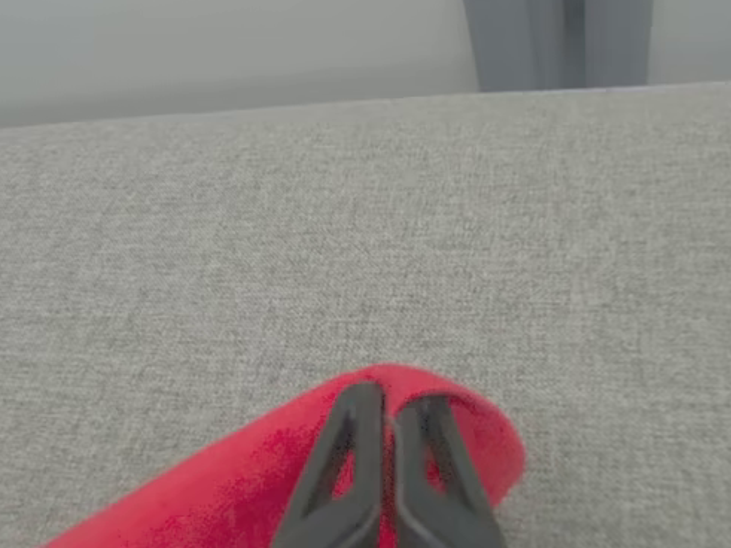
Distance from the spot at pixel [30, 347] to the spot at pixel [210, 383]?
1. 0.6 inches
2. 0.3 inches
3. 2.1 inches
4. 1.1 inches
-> 3. 2.1 inches
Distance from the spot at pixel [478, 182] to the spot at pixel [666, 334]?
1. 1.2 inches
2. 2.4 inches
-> 2. 2.4 inches
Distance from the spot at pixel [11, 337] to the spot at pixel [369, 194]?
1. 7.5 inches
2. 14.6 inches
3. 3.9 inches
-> 3. 3.9 inches
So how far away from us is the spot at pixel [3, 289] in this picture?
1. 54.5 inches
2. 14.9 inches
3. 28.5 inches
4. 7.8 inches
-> 4. 7.8 inches
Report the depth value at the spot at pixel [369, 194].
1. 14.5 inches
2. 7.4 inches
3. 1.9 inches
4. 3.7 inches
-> 2. 7.4 inches
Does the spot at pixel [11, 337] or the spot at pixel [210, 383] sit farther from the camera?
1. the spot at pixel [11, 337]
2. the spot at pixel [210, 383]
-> 1. the spot at pixel [11, 337]
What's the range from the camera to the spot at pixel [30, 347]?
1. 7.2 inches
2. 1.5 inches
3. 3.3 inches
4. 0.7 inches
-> 1. 7.2 inches
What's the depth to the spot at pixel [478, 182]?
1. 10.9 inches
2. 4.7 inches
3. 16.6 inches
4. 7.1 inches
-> 4. 7.1 inches
